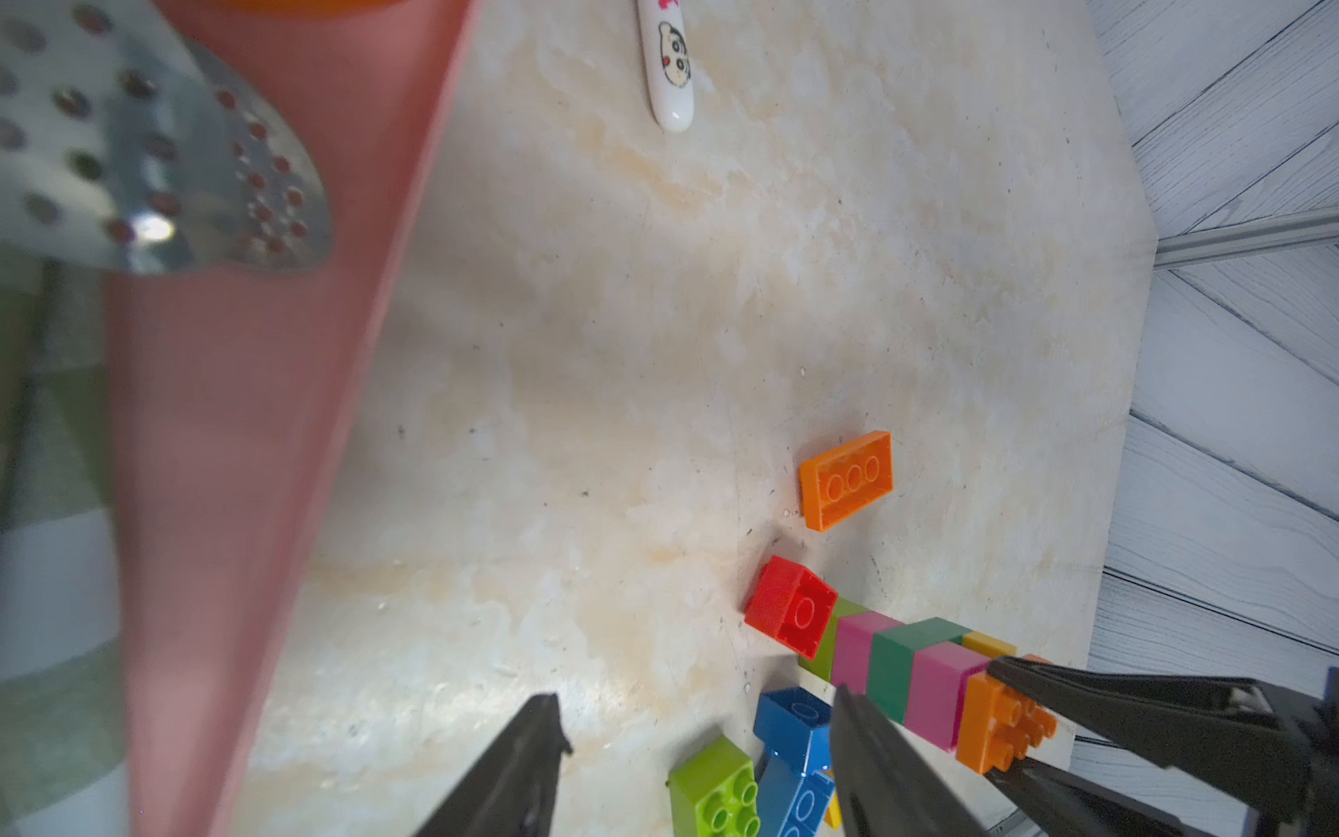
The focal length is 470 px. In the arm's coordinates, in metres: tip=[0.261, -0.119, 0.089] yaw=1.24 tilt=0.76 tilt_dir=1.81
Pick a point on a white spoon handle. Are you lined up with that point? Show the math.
White spoon handle: pixel (671, 101)
Where the gripper would land if it went straight down: (539, 590)
Offset right in the picture ~ 0.045 m
Offset up in the picture ~ 0.153 m
Picture right, in the arm's axes = (cos(yaw), sin(yaw)) = (cos(1.24), sin(1.24)) = (0.325, 0.946)
Picture up, in the arm's axes = (-sin(yaw), cos(yaw)) = (-0.946, 0.325)
Move = offset right * picture right + offset up * picture up = 0.045 * (0.325, 0.946) + 0.153 * (-0.946, 0.325) = (-0.130, 0.092) m
Target = tip + move = (0.261, -0.119) + (-0.130, 0.092) = (0.131, -0.027) m
Distance to move = sqrt((-0.130)**2 + 0.092**2) = 0.159 m
Lined up (within 0.02 m)? 0.159 >= 0.02, so no
